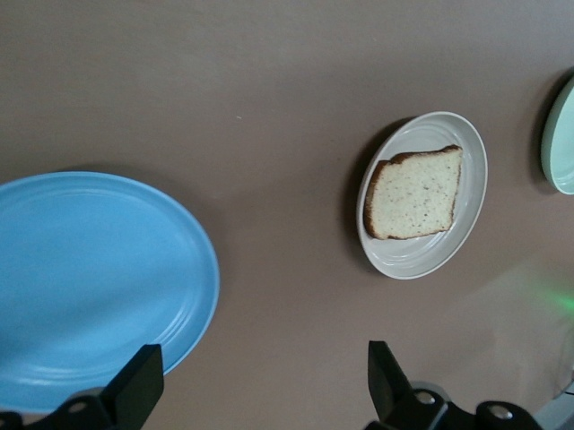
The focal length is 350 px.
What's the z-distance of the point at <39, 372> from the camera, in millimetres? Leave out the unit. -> 276
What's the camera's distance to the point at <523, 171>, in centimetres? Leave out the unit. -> 51.0
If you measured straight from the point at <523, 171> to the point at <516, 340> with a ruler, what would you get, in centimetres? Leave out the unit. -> 35.1
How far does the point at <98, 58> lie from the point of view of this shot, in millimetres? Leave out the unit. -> 242
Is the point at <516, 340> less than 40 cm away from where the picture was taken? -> Nope.
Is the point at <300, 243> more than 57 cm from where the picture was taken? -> Nope.
